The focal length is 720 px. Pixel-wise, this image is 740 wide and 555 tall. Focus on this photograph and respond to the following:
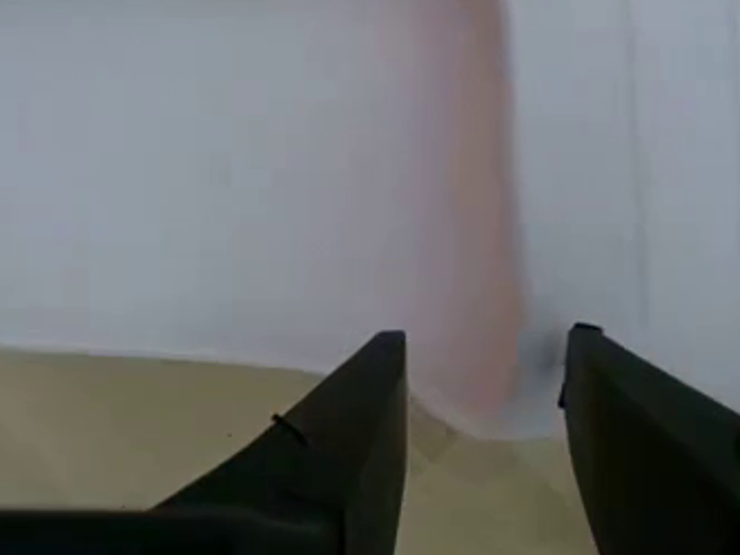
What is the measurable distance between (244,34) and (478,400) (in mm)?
89

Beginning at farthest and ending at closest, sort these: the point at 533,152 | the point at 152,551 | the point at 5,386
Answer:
the point at 5,386 → the point at 533,152 → the point at 152,551

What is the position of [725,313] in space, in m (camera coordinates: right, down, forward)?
(0.068, 0.007, 0.133)

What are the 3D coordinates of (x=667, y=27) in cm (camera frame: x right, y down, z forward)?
(5.4, -4.5, 12.4)

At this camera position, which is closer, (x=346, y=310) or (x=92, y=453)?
(x=346, y=310)

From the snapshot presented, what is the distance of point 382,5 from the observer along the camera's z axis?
0.478 ft

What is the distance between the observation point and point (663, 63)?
0.404 ft

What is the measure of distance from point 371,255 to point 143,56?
6.4 cm

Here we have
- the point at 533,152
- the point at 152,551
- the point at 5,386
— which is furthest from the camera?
the point at 5,386

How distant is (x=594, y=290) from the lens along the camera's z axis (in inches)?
4.88

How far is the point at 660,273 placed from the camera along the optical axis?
0.13 meters

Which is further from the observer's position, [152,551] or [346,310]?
[346,310]

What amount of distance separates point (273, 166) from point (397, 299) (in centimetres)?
3.9

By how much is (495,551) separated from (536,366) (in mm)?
99

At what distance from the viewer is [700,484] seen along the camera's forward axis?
0.06 meters

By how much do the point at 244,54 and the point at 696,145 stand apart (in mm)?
93

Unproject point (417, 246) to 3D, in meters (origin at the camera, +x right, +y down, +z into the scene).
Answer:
(0.010, -0.007, 0.153)

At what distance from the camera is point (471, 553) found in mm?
203

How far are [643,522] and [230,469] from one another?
44mm

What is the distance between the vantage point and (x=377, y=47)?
0.486ft

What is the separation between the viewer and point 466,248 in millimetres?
144

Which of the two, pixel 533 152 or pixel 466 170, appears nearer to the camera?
pixel 533 152

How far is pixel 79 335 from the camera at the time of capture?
0.16 meters
